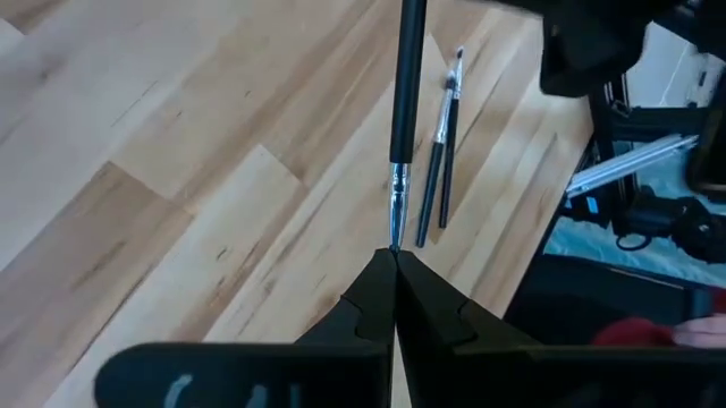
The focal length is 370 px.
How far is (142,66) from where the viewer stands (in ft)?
0.49

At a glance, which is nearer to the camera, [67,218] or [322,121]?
[67,218]

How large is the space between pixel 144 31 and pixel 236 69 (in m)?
0.04

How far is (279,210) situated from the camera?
207 mm

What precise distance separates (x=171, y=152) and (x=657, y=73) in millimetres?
615

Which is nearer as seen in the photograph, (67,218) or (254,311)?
(67,218)

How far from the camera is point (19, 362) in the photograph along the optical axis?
0.14 metres

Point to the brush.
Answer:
[404, 108]

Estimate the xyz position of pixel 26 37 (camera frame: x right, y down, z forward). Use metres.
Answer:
(-0.118, -0.059, 0.127)

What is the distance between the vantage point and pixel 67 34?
0.13 meters

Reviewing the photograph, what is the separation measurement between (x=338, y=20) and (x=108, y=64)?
11.8 cm

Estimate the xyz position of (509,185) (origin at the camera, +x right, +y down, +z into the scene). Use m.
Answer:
(0.150, -0.023, 0.380)

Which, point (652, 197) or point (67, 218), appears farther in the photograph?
point (652, 197)

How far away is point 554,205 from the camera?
1.540ft

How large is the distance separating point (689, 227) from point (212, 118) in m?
0.73

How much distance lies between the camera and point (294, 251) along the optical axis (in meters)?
0.22

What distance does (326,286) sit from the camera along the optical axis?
0.794ft

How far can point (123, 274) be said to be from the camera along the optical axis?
161 mm
